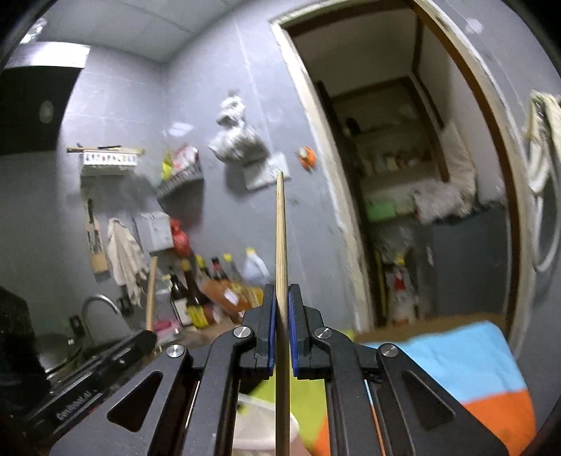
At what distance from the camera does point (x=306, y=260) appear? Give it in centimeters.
The camera is 73.9 centimeters from point (x=306, y=260).
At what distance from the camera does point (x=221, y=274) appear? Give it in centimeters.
The camera is 86.6 centimeters from point (x=221, y=274).
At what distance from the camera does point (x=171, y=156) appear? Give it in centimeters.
The camera is 90.3 centimeters from point (x=171, y=156).
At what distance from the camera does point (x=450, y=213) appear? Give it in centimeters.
The camera is 84.7 centimeters from point (x=450, y=213).
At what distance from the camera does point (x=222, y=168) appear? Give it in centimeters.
The camera is 83.8 centimeters from point (x=222, y=168).
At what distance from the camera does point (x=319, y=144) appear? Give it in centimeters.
The camera is 66.3 centimeters from point (x=319, y=144).
